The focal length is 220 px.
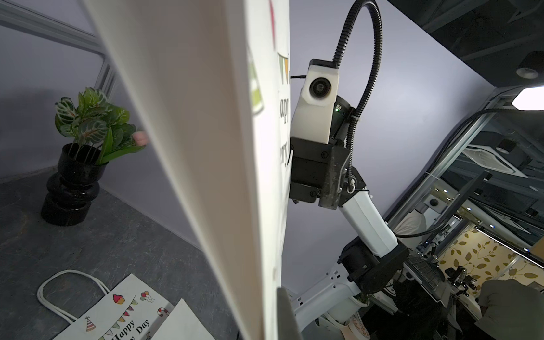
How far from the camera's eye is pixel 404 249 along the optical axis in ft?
1.426

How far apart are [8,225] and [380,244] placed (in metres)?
0.790

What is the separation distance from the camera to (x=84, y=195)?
0.525 meters

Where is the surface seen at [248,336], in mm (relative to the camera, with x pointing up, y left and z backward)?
(-44, 7, -60)

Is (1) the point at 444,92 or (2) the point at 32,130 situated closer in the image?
(2) the point at 32,130

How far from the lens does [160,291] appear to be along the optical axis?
1.774 ft

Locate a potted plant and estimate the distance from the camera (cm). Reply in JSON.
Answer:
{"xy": [84, 160], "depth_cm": 52.1}

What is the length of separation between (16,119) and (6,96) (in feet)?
0.195

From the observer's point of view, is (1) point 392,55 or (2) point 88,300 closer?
(2) point 88,300

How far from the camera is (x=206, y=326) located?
540 millimetres

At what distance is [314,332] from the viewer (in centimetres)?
75.7

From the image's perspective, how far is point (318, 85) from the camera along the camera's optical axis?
21.5 centimetres

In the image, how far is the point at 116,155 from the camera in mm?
528

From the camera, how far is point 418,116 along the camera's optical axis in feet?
2.328

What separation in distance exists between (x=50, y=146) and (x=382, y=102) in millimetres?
1001

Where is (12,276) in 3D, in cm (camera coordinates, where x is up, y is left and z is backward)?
(-18.9, 49.3, -39.0)

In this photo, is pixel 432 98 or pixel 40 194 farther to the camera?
pixel 432 98

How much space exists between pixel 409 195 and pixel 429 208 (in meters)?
0.069
